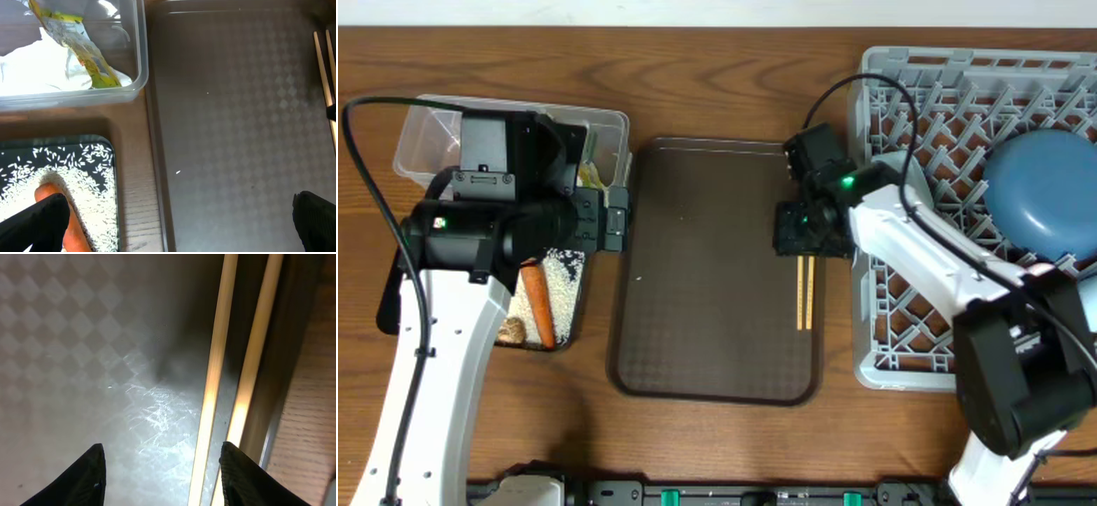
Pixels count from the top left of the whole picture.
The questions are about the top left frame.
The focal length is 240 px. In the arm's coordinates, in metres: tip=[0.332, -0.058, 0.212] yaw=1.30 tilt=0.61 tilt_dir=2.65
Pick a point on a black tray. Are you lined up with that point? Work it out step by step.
Black tray: pixel (19, 144)
Where the gripper would land if lowered vertically: (154, 168)
Error right in the image ≈ -0.168 m
Error up in the image ≈ 0.028 m
Image right, in the arm's axes = (cos(yaw), sin(yaw)) = (cos(1.30), sin(1.30)) = (0.267, 0.964)
Image up, in the arm's axes = (-sin(yaw), cos(yaw)) = (-0.964, 0.267)
Move = error right × image right + error up × image up = -0.168 × (0.267, 0.964) + 0.028 × (-0.964, 0.267) = (-0.072, -0.154) m
Goal = tip + move = (0.332, -0.058) + (-0.072, -0.154) = (0.260, -0.212) m
Distance to move = √((-0.072)² + (-0.154)²) = 0.170 m
Lined up (within 0.02 m)? 0.170 ≥ 0.02, so no
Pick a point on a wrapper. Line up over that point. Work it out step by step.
Wrapper: pixel (85, 51)
Where the gripper would land if lowered vertically: (154, 168)
Error right in the image ≈ -0.085 m
Error up in the image ≈ 0.135 m
Image right, in the arm's axes = (cos(yaw), sin(yaw)) = (cos(1.30), sin(1.30)) = (0.267, 0.964)
Image up, in the arm's axes = (-sin(yaw), cos(yaw)) = (-0.964, 0.267)
Move = error right × image right + error up × image up = -0.085 × (0.267, 0.964) + 0.135 × (-0.964, 0.267) = (-0.153, -0.046) m
Goal = tip + move = (0.332, -0.058) + (-0.153, -0.046) = (0.179, -0.104) m
Distance to move = √((-0.153)² + (-0.046)²) = 0.160 m
Lined up to begin with (within 0.02 m)? 0.160 ≥ 0.02, so no
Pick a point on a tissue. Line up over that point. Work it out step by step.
Tissue: pixel (26, 66)
Where the gripper would land if lowered vertically: (154, 168)
Error right in the image ≈ -0.165 m
Error up in the image ≈ 0.127 m
Image right, in the arm's axes = (cos(yaw), sin(yaw)) = (cos(1.30), sin(1.30)) = (0.267, 0.964)
Image up, in the arm's axes = (-sin(yaw), cos(yaw)) = (-0.964, 0.267)
Move = error right × image right + error up × image up = -0.165 × (0.267, 0.964) + 0.127 × (-0.964, 0.267) = (-0.166, -0.125) m
Goal = tip + move = (0.332, -0.058) + (-0.166, -0.125) = (0.166, -0.183) m
Distance to move = √((-0.166)² + (-0.125)²) = 0.208 m
Lined up to begin with (within 0.02 m)? 0.208 ≥ 0.02, so no
